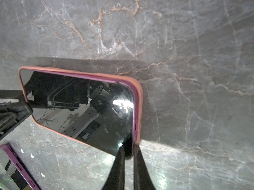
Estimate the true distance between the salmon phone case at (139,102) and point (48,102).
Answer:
Looks like 4.3 inches.
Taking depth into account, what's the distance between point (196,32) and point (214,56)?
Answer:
My estimate is 0.7 inches.
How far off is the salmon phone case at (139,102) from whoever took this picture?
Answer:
About 3.5 inches.
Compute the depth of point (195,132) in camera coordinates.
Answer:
Point (195,132) sits about 3.4 inches away.
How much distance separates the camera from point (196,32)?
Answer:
The depth is 2.7 inches.
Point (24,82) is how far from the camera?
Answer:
Close to 5.1 inches.
